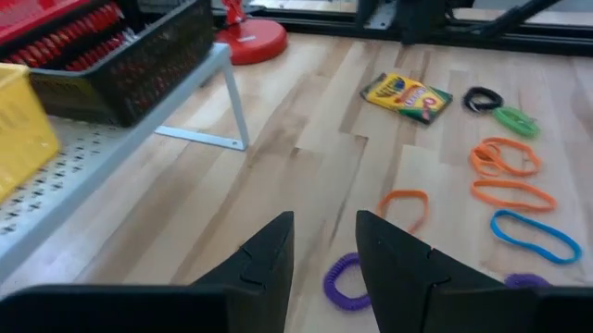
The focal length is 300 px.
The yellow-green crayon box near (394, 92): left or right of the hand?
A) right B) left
A)
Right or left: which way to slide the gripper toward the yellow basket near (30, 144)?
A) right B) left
B)
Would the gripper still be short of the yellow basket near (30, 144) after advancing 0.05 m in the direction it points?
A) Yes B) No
A)
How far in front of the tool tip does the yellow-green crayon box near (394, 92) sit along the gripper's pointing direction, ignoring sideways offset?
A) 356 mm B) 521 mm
A)
